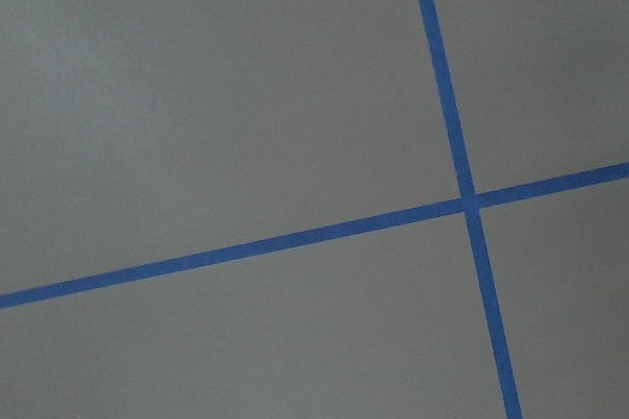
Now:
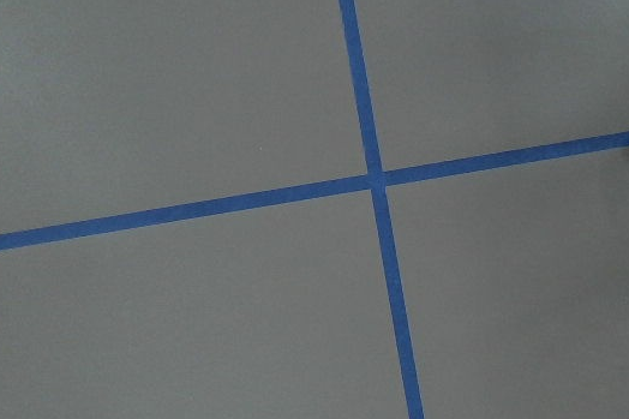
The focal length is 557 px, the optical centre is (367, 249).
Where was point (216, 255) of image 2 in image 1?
[319, 281]
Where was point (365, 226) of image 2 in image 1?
[460, 248]
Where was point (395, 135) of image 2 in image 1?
[487, 157]
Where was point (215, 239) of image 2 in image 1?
[317, 266]
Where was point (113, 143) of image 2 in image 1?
[222, 180]
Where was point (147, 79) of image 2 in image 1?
[249, 119]
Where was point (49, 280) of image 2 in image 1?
[172, 307]
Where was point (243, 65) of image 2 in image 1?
[336, 99]
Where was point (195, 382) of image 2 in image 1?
[303, 400]
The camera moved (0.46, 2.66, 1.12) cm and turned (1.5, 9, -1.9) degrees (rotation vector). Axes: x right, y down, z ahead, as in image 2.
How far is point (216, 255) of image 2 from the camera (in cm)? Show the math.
Match in image 1: (319, 281)
Lens distortion: small
Without the rotation = (319, 281) rotated by (-1.5, -9, 1.9) degrees = (227, 294)
Shift in y = 294 - 255 = 39 px
Pixels from centre = 294 - 249 = 45 px
Depth = (focal length * move down - pixels from centre * move ahead) / shift = (557 * 2.66 - 45 * 1.12) / 39 = (1481.62 - 50.4) / 39 = 1431.22 / 39 = 36.7 cm
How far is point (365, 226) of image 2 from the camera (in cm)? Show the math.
Match in image 1: (460, 248)
Lens distortion: small
Without the rotation = (460, 248) rotated by (-1.5, -9, 1.9) degrees = (371, 264)
Shift in y = 264 - 226 = 38 px
Pixels from centre = 264 - 249 = 15 px
Depth = (focal length * move down - pixels from centre * move ahead) / shift = (557 * 2.66 - 15 * 1.12) / 38 = (1481.62 - 16.8) / 38 = 1464.82 / 38 = 38.5 cm
